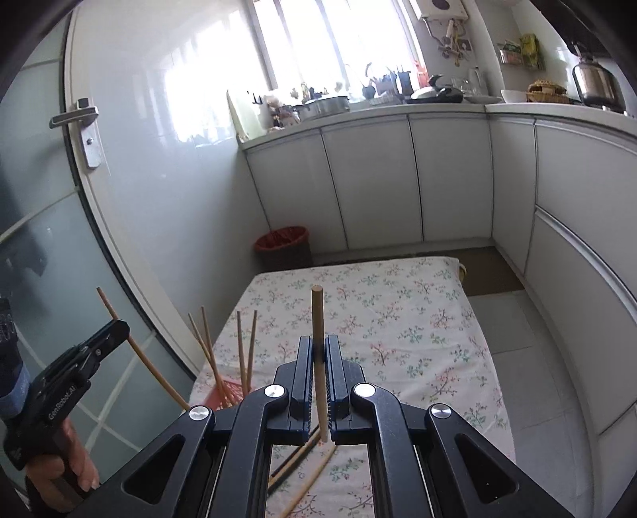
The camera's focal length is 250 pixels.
> Say the depth of the table @ (398, 311).
(A) 52.3 cm (B) 97.3 cm
A
> How much is the distance from the surface at (488, 169) to the table @ (398, 311)?
(A) 93.0 cm (B) 43.4 cm (C) 199.4 cm
A
> the depth at the surface at (385, 95)?
(A) 186.4 cm (B) 68.2 cm (C) 112.7 cm (D) 308.3 cm
C
